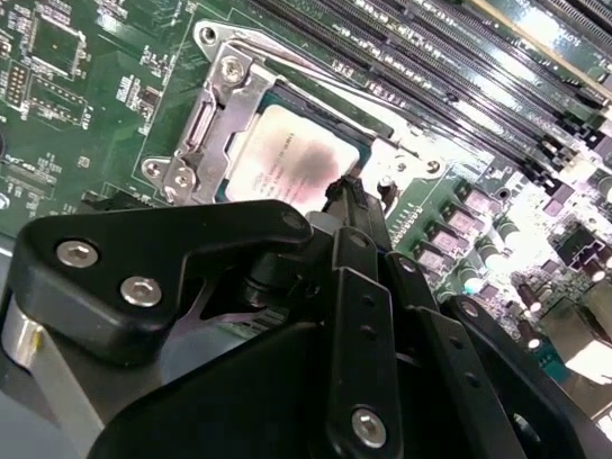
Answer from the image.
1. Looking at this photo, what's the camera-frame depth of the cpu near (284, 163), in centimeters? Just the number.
16.7
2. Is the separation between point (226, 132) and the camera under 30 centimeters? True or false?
True.
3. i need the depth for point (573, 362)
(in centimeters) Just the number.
18.1
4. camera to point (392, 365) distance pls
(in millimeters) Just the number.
79
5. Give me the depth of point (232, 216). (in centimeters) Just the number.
10.5
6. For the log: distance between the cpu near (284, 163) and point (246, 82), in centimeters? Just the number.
3.1
